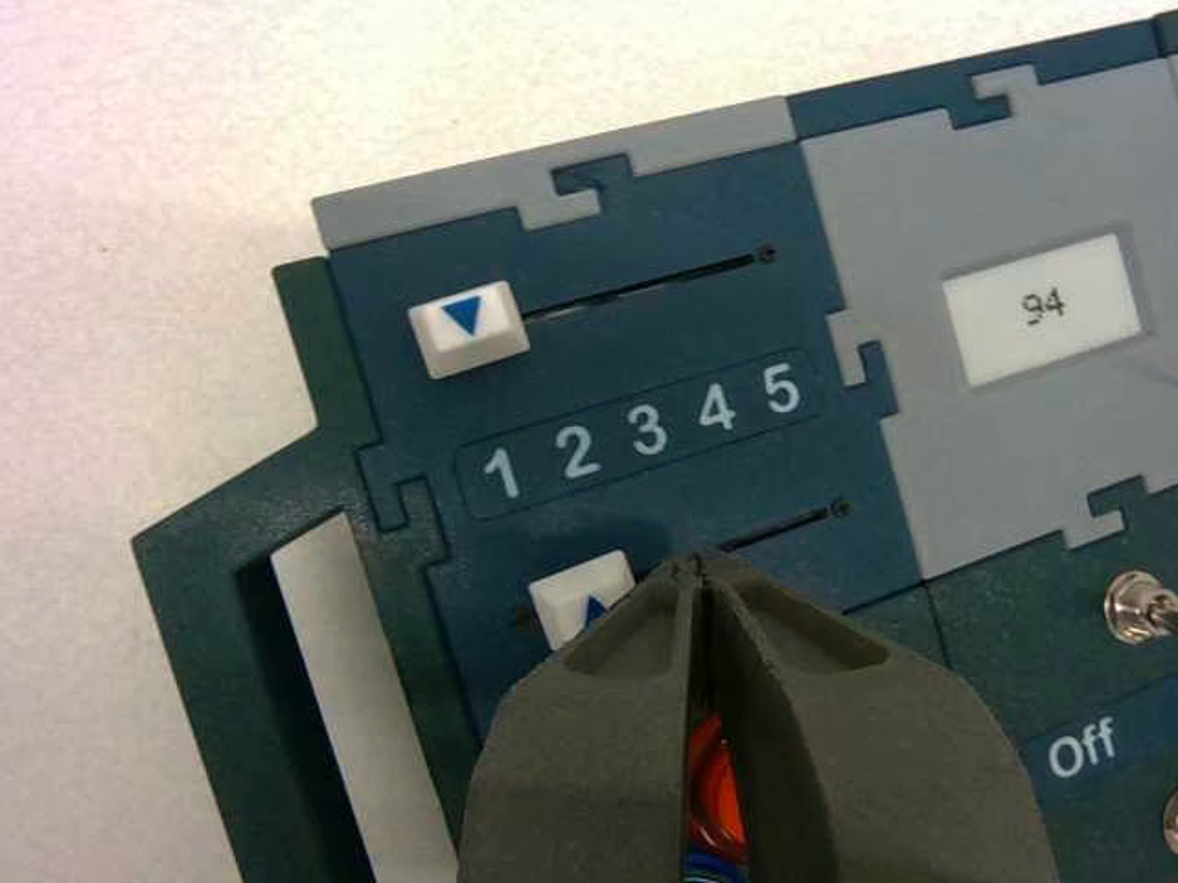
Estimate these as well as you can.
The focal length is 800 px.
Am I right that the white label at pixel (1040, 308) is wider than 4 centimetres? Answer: No.
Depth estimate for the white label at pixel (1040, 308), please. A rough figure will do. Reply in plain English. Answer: Judging by eye, the white label at pixel (1040, 308) is 18 centimetres from the camera.
